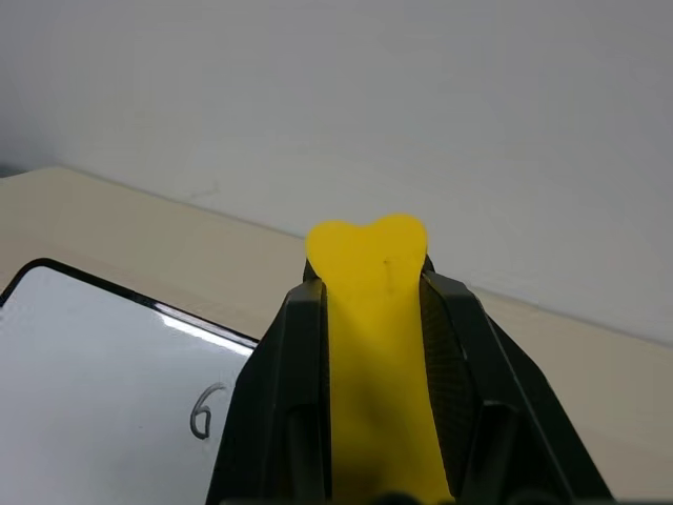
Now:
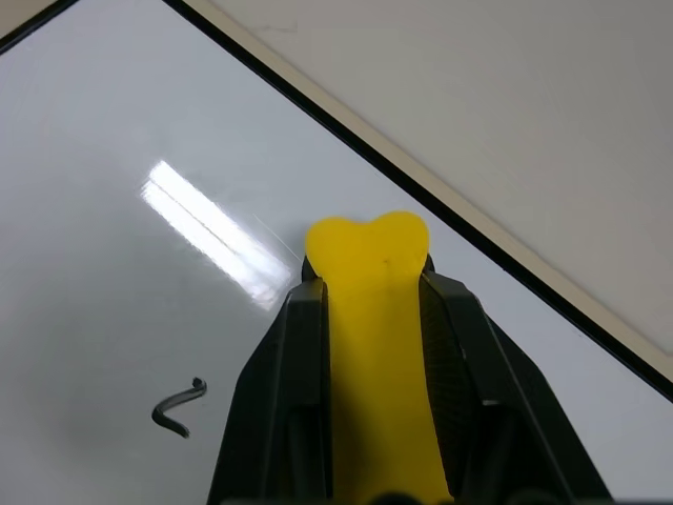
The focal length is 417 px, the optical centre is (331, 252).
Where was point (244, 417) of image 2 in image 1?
on the gripper
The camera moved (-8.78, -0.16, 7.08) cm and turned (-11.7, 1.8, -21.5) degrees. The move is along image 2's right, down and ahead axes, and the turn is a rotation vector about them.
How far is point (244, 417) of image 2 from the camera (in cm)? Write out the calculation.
In image 1: it moves with the camera, so can't triangulate
Depth by eye ≈ 6.2 cm
